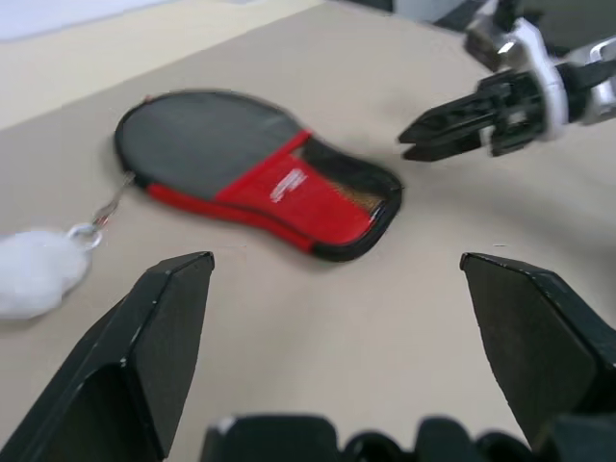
Query: How far does the camera sit from the spot at pixel (315, 205)?
Result: about 11.9 inches
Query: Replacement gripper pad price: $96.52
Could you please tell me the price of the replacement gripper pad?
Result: The replacement gripper pad costs $96.52.
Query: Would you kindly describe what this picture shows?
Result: A red, grey and black zippered pouch with a fluffy white pom-pom attached lies on a pale tabletop, with a gripper's black jaws in the foreground and another robotic gripper at the upper right.
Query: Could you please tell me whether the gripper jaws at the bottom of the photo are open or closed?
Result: The gripper jaws are open, with a wide gap between them.
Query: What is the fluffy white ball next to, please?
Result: A red, grey and black pouch
